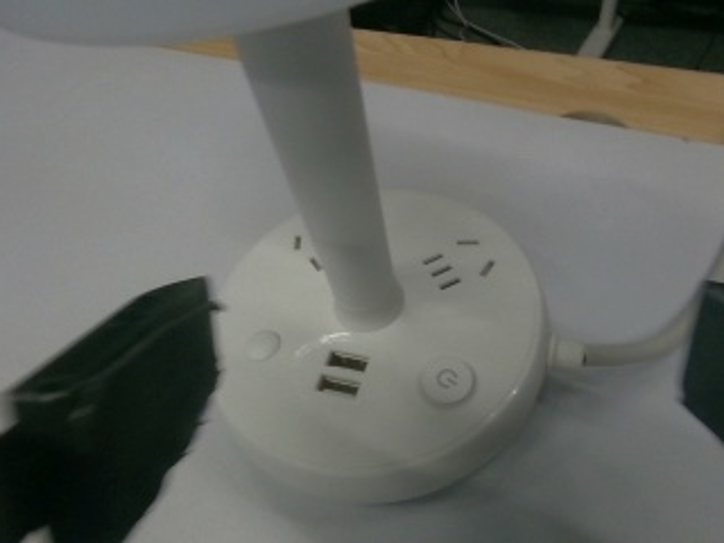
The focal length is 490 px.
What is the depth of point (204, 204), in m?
0.257
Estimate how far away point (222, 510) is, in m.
0.160
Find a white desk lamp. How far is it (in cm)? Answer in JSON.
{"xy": [385, 367], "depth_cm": 15.2}
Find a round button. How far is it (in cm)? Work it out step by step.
Pixel: (449, 374)
Edge pixels: (421, 381), (473, 381)
Apparent size = 473 - 421 = 52 px
Actual size ≈ 1.5 cm
Distance from the camera = focal length × actual size / apparent size = 490 × 1.5 / 52 = 14.1 cm
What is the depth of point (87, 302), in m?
0.225
